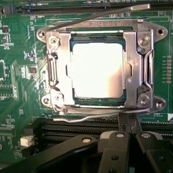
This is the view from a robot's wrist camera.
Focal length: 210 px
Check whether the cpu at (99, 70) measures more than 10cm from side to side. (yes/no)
no
